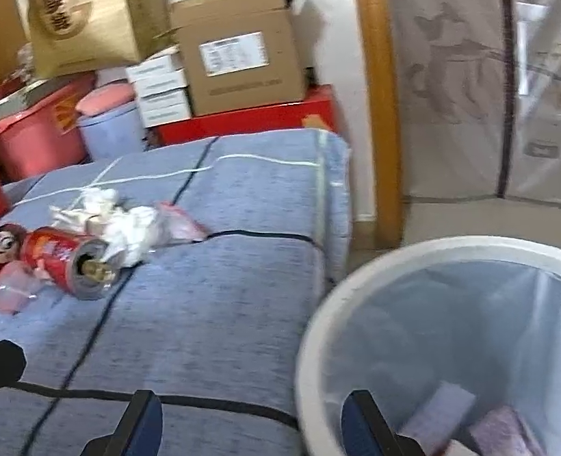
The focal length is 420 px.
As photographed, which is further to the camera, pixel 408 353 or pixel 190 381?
pixel 408 353

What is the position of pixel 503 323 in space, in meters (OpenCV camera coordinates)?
(0.176, 0.067, 0.290)

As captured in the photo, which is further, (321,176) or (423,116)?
(423,116)

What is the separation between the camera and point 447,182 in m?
1.37

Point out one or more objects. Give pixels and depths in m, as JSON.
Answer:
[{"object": "white bin", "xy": [499, 384], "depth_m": 0.292}]

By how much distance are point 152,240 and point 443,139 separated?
1.19 meters

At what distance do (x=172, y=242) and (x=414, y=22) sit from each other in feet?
3.62

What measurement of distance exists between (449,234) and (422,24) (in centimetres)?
64.2

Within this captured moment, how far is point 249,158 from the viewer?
18.94 inches

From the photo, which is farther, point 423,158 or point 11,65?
point 423,158

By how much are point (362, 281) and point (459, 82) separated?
1.15 m

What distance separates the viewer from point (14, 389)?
22.6cm

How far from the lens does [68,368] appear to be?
0.24 meters

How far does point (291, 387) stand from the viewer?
21.3cm

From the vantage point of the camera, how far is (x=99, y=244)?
0.31m

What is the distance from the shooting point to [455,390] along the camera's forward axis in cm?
28.2

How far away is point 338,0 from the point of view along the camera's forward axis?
0.89 meters

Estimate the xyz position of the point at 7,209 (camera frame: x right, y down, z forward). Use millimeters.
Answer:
(-412, -43, 546)
